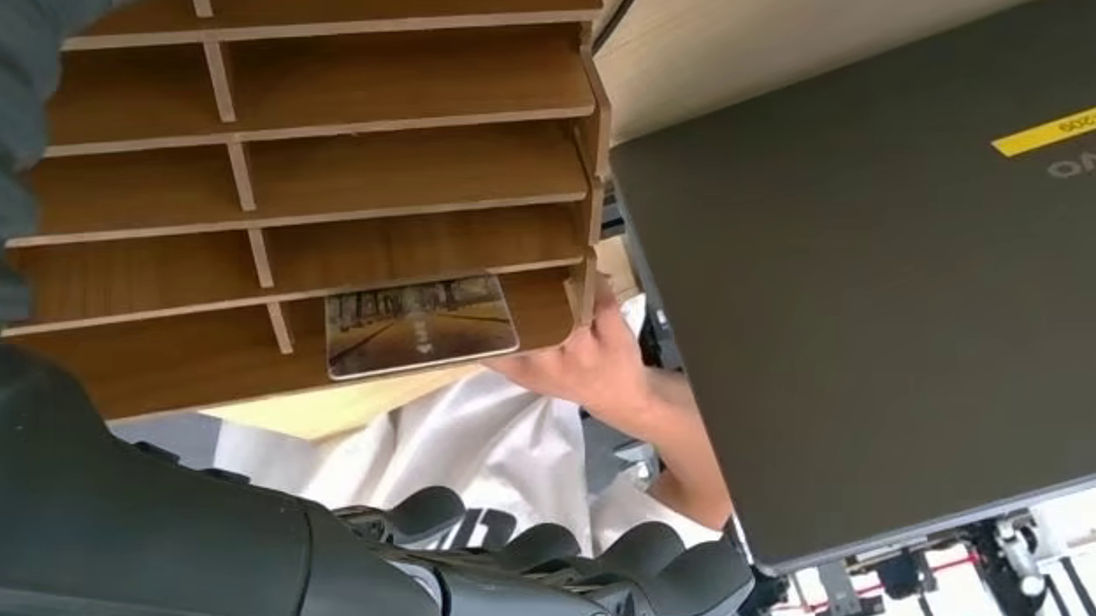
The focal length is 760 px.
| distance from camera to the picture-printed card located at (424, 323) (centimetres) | 22.7 |
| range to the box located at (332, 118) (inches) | 7.9 |
